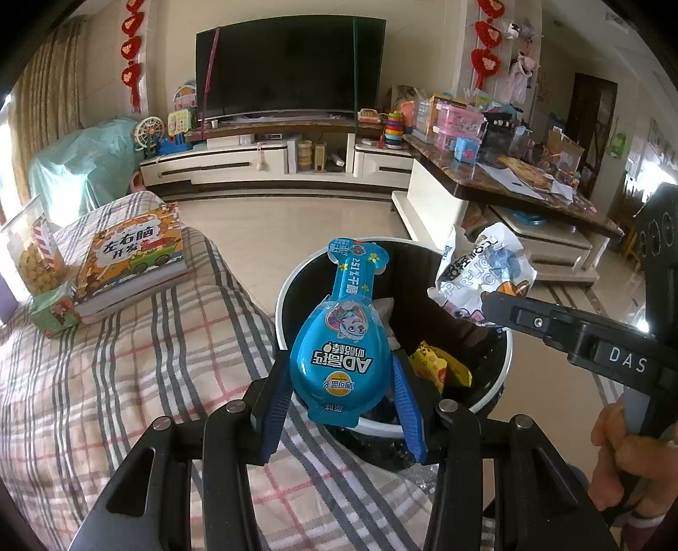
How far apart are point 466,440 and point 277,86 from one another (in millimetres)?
1791

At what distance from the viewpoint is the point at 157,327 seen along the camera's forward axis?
19.7 centimetres

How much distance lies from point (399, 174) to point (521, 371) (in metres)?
1.262

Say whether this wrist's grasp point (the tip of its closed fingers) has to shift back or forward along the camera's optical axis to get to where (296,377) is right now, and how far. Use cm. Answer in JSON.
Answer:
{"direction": "back", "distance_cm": 2.7}

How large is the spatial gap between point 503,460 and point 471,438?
1.7 centimetres

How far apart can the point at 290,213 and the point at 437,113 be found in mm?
931

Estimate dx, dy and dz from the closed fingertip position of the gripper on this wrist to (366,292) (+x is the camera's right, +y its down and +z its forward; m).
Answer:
(0.013, -0.034, 0.006)

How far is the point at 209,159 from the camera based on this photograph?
4.467 ft

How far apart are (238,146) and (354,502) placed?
5.712 feet

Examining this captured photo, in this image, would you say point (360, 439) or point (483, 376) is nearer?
point (360, 439)

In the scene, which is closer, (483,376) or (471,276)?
(471,276)

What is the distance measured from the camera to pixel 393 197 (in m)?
1.362

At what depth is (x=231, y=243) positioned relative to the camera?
1.179 metres

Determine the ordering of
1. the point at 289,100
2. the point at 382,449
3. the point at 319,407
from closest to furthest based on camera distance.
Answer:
the point at 319,407 → the point at 382,449 → the point at 289,100

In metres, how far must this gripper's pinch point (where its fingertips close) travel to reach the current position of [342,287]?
0.037

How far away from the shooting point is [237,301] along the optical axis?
0.231 meters

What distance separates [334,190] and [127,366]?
1.569m

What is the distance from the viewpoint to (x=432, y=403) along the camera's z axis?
80mm

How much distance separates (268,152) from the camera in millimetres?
1373

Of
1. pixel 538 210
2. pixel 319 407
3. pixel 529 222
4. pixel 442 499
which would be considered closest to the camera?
pixel 442 499

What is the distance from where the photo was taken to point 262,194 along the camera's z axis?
60.49 inches

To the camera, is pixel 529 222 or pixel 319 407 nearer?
pixel 319 407

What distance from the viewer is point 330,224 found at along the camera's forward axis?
132.9 cm

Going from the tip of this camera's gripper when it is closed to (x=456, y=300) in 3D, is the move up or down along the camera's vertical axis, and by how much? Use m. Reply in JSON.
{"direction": "up", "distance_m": 0.029}

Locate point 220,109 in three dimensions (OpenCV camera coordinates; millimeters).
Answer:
(-805, -1192, 1260)

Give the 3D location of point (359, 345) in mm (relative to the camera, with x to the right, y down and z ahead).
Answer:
(7, 23, 111)

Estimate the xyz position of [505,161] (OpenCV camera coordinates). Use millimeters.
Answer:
(733, -586, 901)
